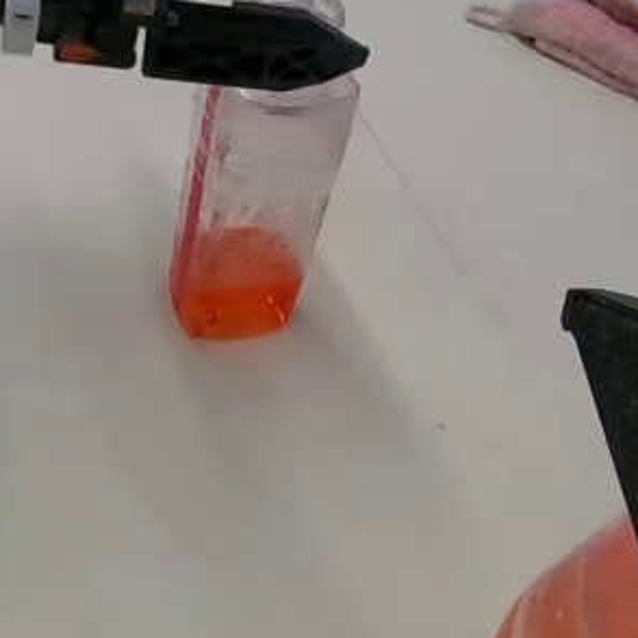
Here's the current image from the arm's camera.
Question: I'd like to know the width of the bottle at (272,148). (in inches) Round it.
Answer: Something like 2 inches.

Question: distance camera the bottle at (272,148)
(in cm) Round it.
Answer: The camera is 31 centimeters from the bottle at (272,148).

